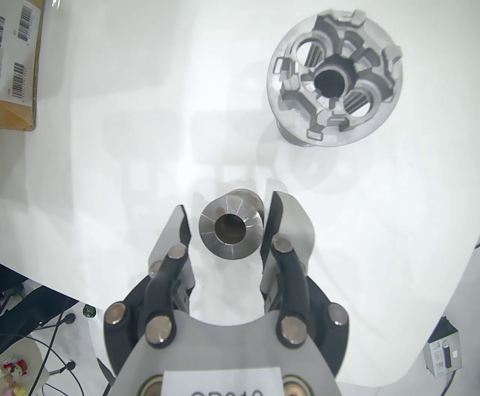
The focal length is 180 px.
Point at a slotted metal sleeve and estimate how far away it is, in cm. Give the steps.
Position in the image: (209, 231)
Edges: (198, 224), (263, 224)
Size in pixels = 263 - 198 = 65 px
Actual size ≈ 3.7 cm
Depth = focal length × actual size / size in pixels = 180 × 3.7 / 65 = 10.2 cm
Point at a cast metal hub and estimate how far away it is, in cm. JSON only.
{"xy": [334, 79], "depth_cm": 7.7}
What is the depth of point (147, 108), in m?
0.15
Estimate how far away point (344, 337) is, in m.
0.06
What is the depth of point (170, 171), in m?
0.16
